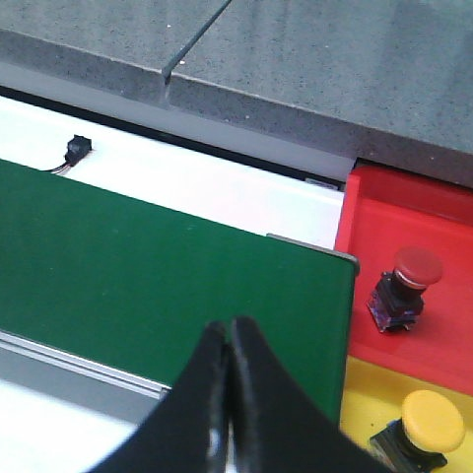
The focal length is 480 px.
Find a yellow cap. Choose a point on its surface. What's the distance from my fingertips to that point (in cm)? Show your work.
Where the fingertips would meet: pixel (237, 358), depth ~ 11.7 cm
Yellow cap: pixel (431, 419), depth ~ 29.8 cm
Forward = object depth - fingertip depth = 29.8 - 11.7 = 18.1 cm
Right of the fingertips ~ 12.2 cm
Down from the fingertips ~ 8.6 cm
Total distance = sqrt(forward**2 + right**2 + down**2) = sqrt(18.1**2 + 12.2**2 + 8.6**2) = 23.5 cm
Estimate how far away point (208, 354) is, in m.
0.094
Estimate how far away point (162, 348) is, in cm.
31.8
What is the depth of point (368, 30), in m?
0.686
